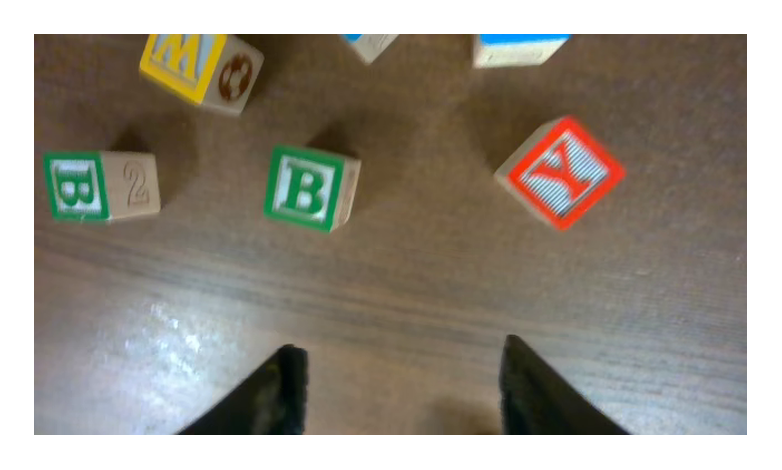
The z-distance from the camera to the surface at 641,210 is 157 millimeters.
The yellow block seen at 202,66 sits 141 millimeters from the camera.
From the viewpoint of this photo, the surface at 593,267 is 164 millimeters away.
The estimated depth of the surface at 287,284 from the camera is 188 millimeters.
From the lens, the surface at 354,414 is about 197 millimeters away.
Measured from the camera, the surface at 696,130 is 148 millimeters away.
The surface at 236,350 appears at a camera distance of 200 millimeters.
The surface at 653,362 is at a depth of 168 millimeters.
